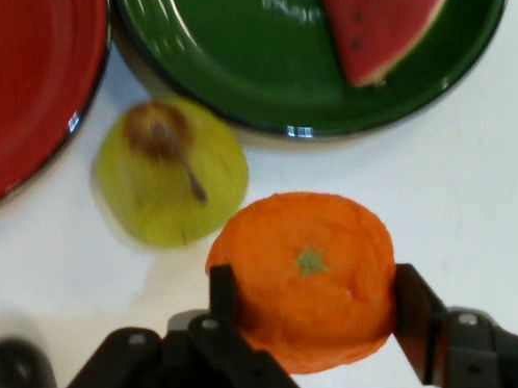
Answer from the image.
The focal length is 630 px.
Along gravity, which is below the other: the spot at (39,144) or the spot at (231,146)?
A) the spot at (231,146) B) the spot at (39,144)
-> B
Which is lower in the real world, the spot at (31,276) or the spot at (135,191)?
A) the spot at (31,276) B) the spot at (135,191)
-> A
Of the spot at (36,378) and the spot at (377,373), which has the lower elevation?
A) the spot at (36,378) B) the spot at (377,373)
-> B
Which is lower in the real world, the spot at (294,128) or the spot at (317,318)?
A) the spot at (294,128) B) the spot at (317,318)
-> A
